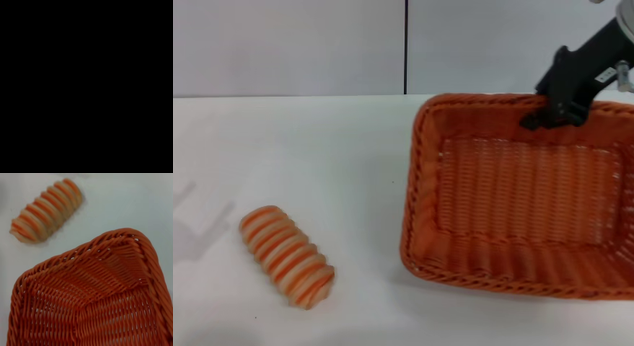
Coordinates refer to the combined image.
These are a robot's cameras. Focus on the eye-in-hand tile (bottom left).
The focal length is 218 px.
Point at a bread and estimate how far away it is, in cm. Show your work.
Position in the image: (46, 211)
Edge pixels: (17, 239), (77, 187)
Apparent span = sqrt((77 - 17)^2 + (239 - 187)^2) = 79 px
Actual span: about 13.8 cm
Distance = focal length * actual span / apparent span = 218 * 13.8 / 79 = 38.1 cm
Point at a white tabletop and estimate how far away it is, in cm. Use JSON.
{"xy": [149, 213], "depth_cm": 42.0}
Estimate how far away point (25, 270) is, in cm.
36.3
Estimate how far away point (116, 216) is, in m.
0.41
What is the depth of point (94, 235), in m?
0.39
